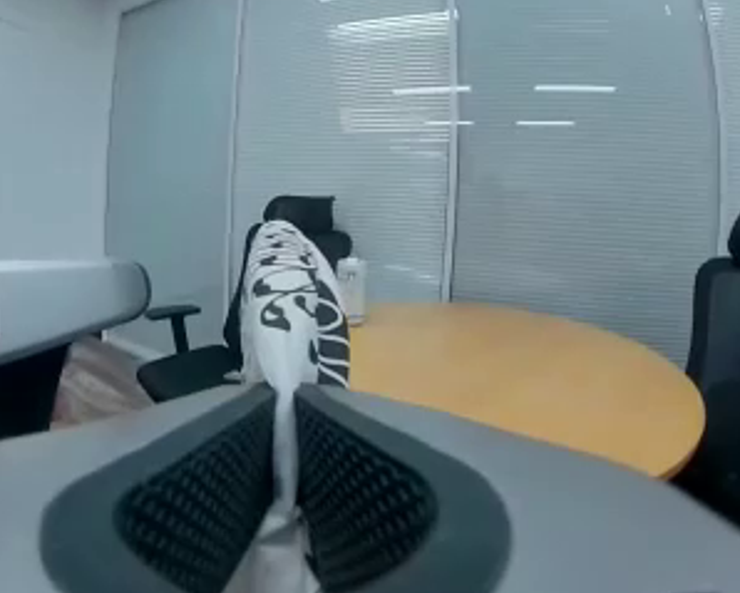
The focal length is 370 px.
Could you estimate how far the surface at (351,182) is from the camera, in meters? I'd say 1.559 meters.
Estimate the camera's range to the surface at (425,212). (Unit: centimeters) Roughly 149.7 centimeters.
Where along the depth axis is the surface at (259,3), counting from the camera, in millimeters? It's about 1463 millimeters away.
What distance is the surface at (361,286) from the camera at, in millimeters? The surface at (361,286) sits about 1056 millimeters away.
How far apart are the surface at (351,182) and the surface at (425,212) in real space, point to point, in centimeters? Around 34.5 centimeters, point to point.
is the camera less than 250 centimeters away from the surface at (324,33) Yes.
